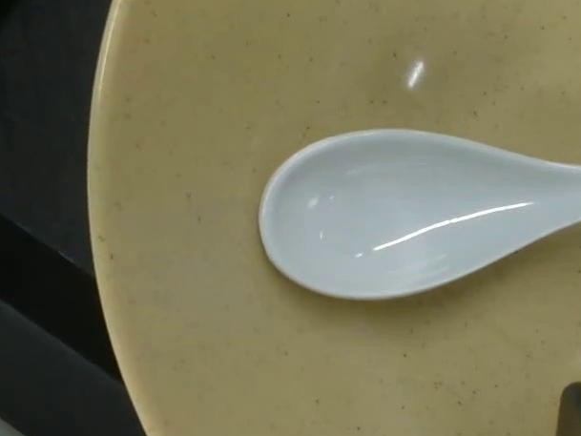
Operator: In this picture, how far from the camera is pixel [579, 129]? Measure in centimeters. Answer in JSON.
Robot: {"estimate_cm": 22.2}
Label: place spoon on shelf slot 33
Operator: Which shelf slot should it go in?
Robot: Slot 33
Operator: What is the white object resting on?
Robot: A speckled beige plate
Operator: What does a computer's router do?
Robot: Directs data between networks
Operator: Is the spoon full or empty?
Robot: Empty
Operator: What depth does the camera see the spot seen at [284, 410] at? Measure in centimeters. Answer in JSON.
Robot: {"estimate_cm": 19.0}
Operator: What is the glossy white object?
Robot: It is a spoon with a wide, rounded bowl.
